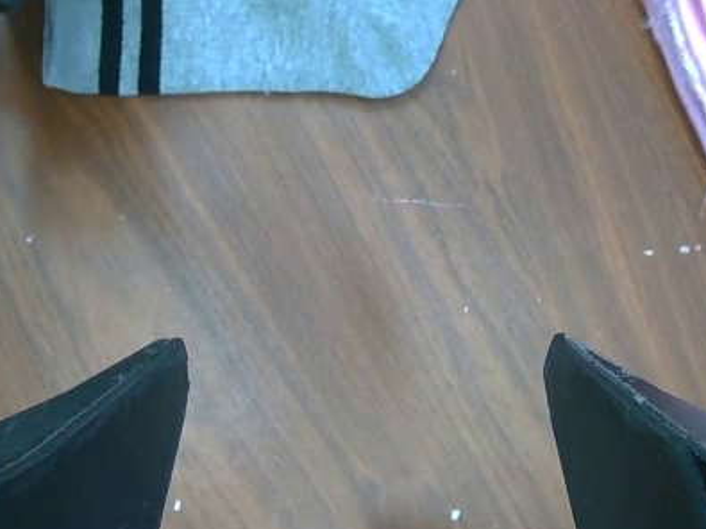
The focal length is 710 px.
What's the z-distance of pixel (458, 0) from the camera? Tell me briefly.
The distance between the lens and pixel (458, 0) is 34.9 centimeters.
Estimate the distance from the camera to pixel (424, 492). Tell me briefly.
The camera depth at pixel (424, 492) is 35.7 centimeters.
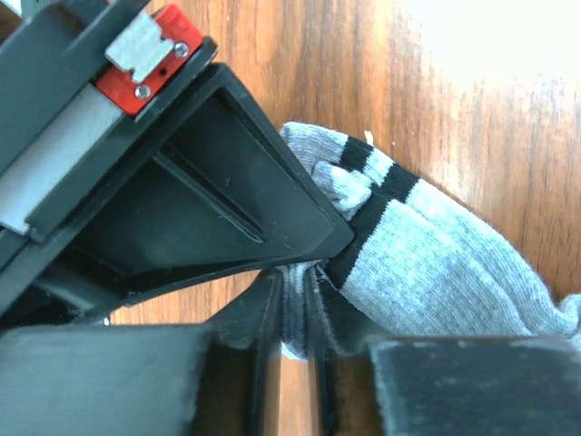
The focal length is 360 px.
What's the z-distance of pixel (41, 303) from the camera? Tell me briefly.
The distance between the lens and pixel (41, 303) is 9.0 centimeters.
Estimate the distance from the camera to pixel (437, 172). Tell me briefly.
The camera depth at pixel (437, 172) is 11.7 centimeters.
